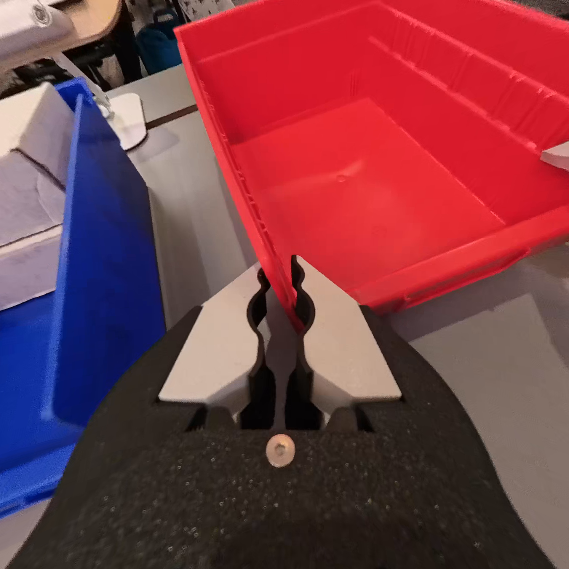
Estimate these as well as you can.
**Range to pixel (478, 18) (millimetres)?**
Depth: 171 mm.

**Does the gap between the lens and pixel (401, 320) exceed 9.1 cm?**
yes

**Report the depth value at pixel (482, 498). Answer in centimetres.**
4.7 cm from the camera.

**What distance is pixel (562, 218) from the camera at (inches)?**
Roughly 5.2 in from the viewpoint.

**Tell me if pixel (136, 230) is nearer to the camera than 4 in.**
no

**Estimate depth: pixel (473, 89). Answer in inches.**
Pixel (473, 89) sits about 7.4 in away.

